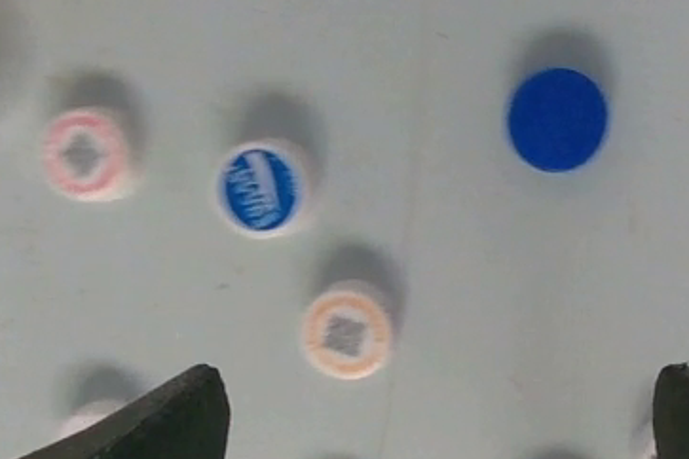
Measuring x from the photo's centre, increasing to the right, is the small blue cap at <560, 107>'s horizontal error negative or positive?
positive
After spinning the image half a turn, is the small blue cap at <560, 107> on the right-hand side?
no
